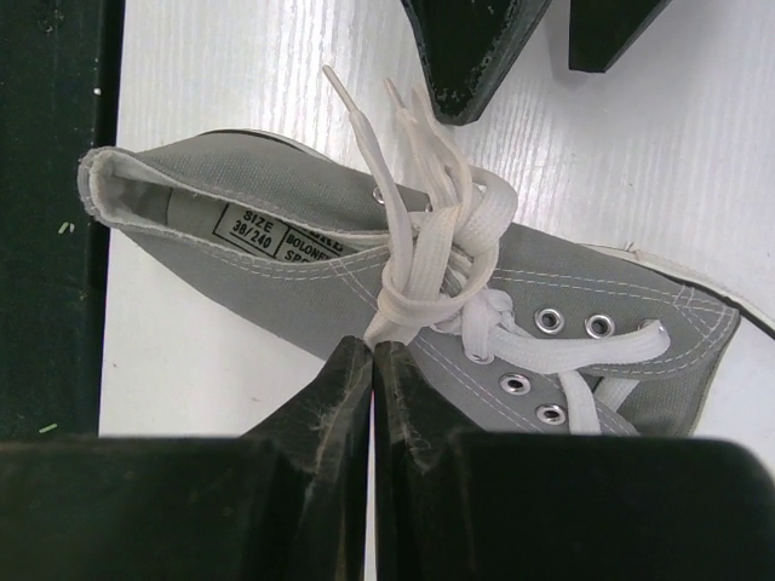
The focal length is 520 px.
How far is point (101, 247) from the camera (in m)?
0.221
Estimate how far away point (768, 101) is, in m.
0.191
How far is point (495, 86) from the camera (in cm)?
13.7
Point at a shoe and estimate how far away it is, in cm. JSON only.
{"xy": [537, 375], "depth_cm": 15.8}
